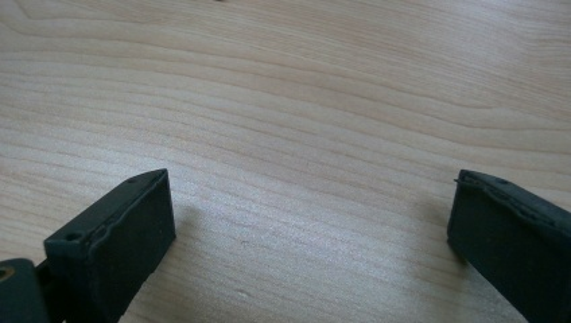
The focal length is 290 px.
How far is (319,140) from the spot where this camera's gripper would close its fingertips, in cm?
1.5

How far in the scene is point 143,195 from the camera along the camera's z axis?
0.07 metres

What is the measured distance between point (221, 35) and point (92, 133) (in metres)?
0.07

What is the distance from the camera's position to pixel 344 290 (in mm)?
91

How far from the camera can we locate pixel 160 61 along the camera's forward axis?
0.13 metres

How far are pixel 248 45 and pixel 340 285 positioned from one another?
0.355 feet

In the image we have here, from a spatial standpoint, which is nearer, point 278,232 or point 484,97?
point 278,232

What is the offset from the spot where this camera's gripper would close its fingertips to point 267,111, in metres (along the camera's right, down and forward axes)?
(-0.016, -0.027, 0.007)

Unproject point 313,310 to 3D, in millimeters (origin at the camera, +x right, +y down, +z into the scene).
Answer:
(9, 46, 89)

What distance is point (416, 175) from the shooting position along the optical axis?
4.24 inches

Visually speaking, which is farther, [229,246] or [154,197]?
[229,246]

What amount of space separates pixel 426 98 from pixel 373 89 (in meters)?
0.02

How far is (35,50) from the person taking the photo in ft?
0.44

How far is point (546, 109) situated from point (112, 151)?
0.17m

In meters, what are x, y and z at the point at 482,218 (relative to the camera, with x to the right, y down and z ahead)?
(0.049, 0.014, 0.072)

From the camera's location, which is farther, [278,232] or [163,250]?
[278,232]

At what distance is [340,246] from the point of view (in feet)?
0.32

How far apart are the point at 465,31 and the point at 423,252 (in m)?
0.11

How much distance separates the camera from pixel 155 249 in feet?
0.24

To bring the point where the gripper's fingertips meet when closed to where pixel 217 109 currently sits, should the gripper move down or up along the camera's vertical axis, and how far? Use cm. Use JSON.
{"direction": "up", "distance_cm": 2.8}

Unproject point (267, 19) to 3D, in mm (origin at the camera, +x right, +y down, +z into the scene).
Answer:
(-9, -69, 143)

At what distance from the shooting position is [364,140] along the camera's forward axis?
4.49 inches

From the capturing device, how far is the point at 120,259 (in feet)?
0.20

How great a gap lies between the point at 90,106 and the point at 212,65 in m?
0.05

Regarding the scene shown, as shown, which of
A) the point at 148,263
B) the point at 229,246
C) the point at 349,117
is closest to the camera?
the point at 148,263

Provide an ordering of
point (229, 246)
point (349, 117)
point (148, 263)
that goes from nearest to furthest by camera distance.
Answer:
point (148, 263) → point (229, 246) → point (349, 117)

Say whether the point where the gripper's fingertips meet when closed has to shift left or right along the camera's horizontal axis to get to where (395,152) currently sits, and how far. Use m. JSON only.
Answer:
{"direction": "right", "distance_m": 0.033}
